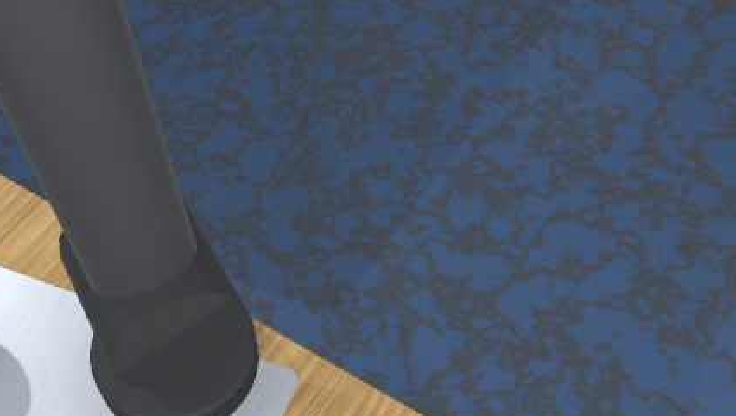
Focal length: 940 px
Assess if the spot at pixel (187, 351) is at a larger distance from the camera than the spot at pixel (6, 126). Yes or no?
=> No.
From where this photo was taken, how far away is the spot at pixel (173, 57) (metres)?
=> 2.28 m.
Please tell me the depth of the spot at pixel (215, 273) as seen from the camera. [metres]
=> 0.67 m.
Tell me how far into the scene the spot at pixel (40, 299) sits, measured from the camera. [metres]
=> 0.85 m.
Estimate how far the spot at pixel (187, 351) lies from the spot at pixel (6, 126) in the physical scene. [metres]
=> 1.65 m.
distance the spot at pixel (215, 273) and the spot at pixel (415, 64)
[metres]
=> 1.64 m.
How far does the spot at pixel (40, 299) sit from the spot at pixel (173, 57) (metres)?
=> 1.51 m.
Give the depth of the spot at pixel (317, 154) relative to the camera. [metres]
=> 2.09 m.
